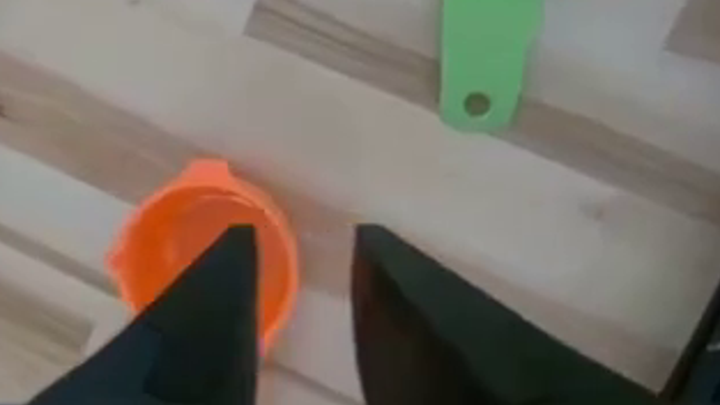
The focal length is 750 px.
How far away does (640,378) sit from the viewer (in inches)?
13.41

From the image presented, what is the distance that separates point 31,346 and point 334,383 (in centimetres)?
14.5

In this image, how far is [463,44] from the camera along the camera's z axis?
30.0cm

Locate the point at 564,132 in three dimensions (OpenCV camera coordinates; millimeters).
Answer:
(82, -29, 320)

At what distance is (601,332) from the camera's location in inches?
13.26

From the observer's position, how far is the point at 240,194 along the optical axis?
291 mm

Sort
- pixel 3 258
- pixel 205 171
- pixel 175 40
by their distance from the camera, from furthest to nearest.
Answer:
pixel 3 258
pixel 175 40
pixel 205 171

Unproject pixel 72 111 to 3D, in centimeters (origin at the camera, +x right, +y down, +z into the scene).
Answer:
(-13.0, -4.1, 32.0)

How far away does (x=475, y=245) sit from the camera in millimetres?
330

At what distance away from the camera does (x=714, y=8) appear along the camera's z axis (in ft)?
1.015

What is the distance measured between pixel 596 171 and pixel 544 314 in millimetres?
64

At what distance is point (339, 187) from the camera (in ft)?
1.068

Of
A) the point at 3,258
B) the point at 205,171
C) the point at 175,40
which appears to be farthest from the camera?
the point at 3,258

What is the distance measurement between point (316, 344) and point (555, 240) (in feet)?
0.365

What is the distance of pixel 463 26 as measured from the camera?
29.7 centimetres

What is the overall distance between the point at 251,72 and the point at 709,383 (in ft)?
0.711

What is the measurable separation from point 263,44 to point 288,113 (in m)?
0.032

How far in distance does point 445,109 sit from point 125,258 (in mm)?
145

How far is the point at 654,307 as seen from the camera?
33.4 centimetres

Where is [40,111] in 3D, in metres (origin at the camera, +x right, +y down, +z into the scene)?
(-0.146, -0.041, 0.320)

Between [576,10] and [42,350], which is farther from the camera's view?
[42,350]

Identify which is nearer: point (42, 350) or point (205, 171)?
point (205, 171)
